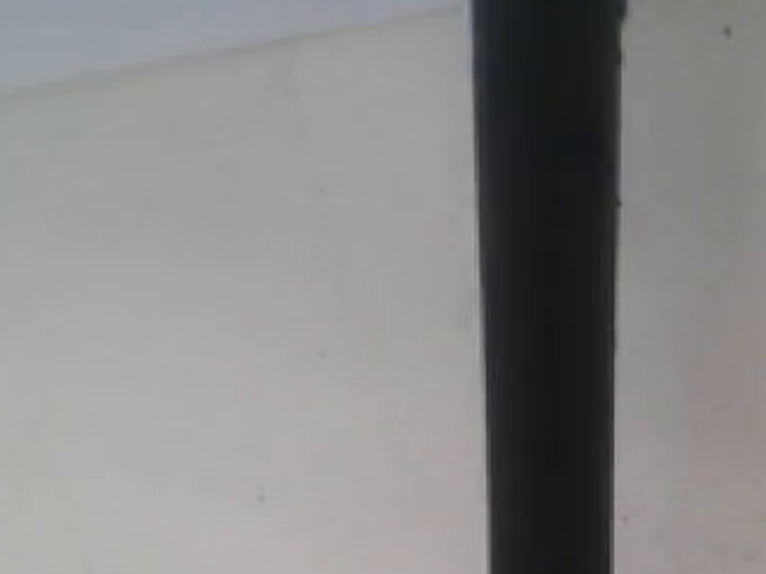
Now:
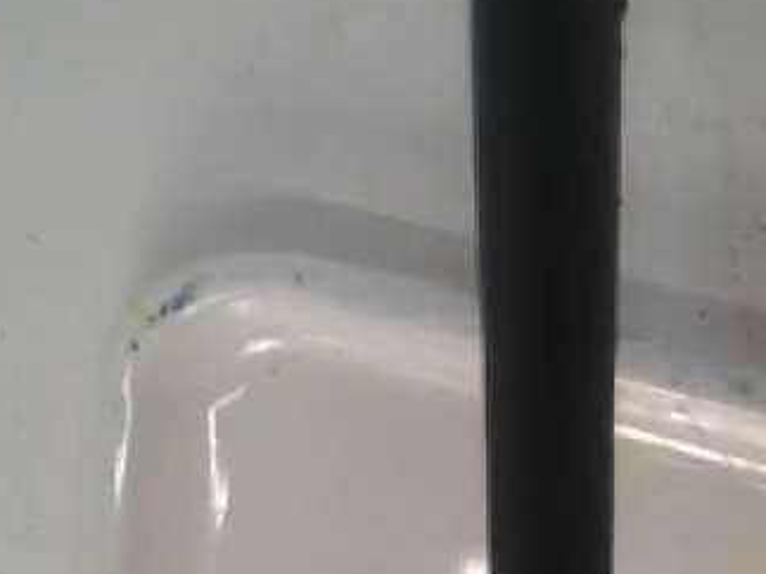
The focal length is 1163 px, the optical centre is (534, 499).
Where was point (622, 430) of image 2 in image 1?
out of view
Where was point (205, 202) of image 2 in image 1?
out of view
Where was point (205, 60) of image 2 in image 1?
out of view
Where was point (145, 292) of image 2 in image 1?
out of view
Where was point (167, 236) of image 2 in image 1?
out of view
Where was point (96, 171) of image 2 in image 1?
out of view
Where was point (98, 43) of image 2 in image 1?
out of view
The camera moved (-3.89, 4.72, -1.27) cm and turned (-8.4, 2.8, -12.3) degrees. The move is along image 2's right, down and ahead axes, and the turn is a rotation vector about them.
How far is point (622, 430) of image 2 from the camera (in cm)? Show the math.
Match in image 1: out of view, so can't triangulate
Depth by eye: about 17.7 cm
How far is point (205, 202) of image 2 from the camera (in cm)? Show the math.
Match in image 1: out of view, so can't triangulate
Depth by eye: about 18.0 cm
